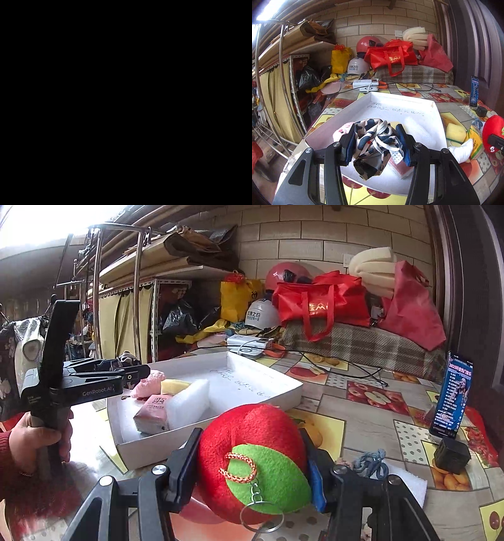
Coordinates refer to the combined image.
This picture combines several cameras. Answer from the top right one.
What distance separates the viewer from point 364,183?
113 millimetres

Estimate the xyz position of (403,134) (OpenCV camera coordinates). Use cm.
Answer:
(2.7, 3.2, 9.3)

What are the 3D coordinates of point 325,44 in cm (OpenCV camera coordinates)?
(-40.9, -46.4, 58.1)

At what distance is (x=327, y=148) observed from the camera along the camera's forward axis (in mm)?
69

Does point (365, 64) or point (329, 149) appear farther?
point (365, 64)

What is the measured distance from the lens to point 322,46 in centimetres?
63.6

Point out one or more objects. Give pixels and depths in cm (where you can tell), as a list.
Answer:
- cow-print cloth (376, 142): 8.1 cm
- red apple plush (493, 124)
- white tray (433, 113): 27.4 cm
- pink packet (401, 171): 11.1 cm
- pink plush (338, 131): 17.2 cm
- handwriting (394, 108): 33.4 cm

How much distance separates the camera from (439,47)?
0.62m

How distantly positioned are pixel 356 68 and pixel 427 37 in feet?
2.29

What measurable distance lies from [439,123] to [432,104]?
0.12 meters

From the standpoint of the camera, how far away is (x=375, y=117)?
28.9 cm

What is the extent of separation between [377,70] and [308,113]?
33.11 inches

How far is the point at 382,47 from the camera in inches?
26.05

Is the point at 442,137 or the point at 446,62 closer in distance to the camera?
the point at 442,137

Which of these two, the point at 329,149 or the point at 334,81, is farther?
the point at 334,81

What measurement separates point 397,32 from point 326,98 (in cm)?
101.2

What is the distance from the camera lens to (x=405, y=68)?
27.77 inches

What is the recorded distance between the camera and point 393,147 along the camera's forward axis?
0.08 metres
